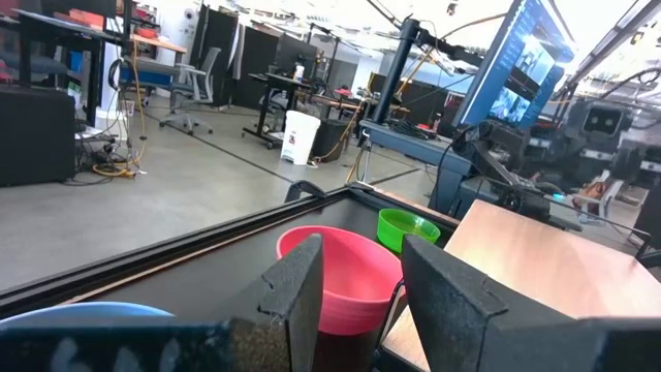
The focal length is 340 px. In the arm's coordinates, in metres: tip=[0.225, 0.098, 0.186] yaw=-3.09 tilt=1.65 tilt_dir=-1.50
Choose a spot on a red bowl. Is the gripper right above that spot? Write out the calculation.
Red bowl: at (362, 267)
Where the gripper would land: below the image
Error right in the image: about 0.067 m
Error up in the image: about 0.285 m
Image right, in the arm's axes = (cos(yaw), sin(yaw)) = (cos(-3.09), sin(-3.09)) = (-0.999, -0.052)
Image up, in the arm's axes = (-sin(yaw), cos(yaw)) = (0.052, -0.999)
Move = error right * image right + error up * image up = 0.067 * (-0.999, -0.052) + 0.285 * (0.052, -0.999) = (-0.052, -0.288) m
Target = tip + move = (0.225, 0.098) + (-0.052, -0.288) = (0.173, -0.190) m
Length of the move = sqrt((-0.052)^2 + (-0.288)^2) = 0.293 m
Lined up (within 0.02 m)? 0.293 >= 0.02, so no
